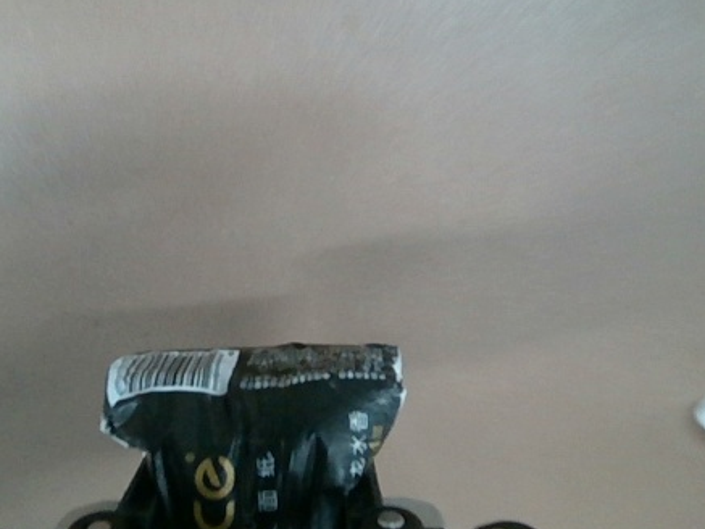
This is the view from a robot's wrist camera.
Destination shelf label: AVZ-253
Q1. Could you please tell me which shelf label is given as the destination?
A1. The destination shelf label is AVZ-253.

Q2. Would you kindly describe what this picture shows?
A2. A black packet with gold and white printing is at the gripper, in front of a plain, pale beige-grey surface.

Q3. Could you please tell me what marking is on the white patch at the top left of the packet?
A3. A barcode of black stripes

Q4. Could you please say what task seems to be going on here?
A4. Gripping or picking up a packet

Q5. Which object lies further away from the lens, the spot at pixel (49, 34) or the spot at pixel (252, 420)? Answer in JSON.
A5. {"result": "spot at pixel (49, 34)"}

